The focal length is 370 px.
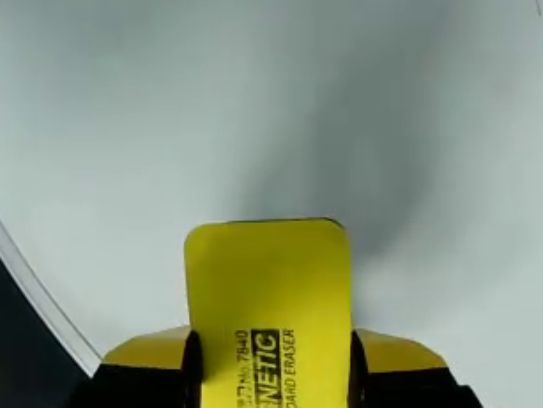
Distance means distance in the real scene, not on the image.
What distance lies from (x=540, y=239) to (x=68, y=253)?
0.257 metres

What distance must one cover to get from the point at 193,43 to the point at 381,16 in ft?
0.329

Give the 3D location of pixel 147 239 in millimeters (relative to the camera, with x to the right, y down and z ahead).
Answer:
(-63, 19, 182)

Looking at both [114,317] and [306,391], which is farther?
[114,317]

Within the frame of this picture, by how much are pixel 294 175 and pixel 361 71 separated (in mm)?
62

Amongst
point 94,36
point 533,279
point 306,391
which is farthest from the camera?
point 94,36

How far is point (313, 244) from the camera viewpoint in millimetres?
100

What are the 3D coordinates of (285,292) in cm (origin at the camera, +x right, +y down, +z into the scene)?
(0.4, 2.4, 9.8)

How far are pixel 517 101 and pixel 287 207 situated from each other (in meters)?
0.135

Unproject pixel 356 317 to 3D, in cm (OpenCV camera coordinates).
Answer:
(4.0, 5.4, 17.0)

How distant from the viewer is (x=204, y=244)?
0.102 m

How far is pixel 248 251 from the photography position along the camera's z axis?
10.1 cm

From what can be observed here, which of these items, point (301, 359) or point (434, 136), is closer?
point (301, 359)

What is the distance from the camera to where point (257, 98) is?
0.177 meters

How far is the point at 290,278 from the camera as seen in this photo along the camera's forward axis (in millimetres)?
99

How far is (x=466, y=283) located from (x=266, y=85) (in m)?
0.140

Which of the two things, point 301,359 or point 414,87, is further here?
point 414,87

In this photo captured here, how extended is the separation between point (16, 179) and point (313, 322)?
20.1 centimetres

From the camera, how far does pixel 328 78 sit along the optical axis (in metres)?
0.173

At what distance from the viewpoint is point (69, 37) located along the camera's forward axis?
0.629 feet

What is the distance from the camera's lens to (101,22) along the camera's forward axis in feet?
0.620

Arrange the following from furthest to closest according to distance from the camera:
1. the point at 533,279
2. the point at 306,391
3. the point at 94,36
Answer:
1. the point at 94,36
2. the point at 533,279
3. the point at 306,391

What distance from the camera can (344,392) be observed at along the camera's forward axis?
0.305 feet
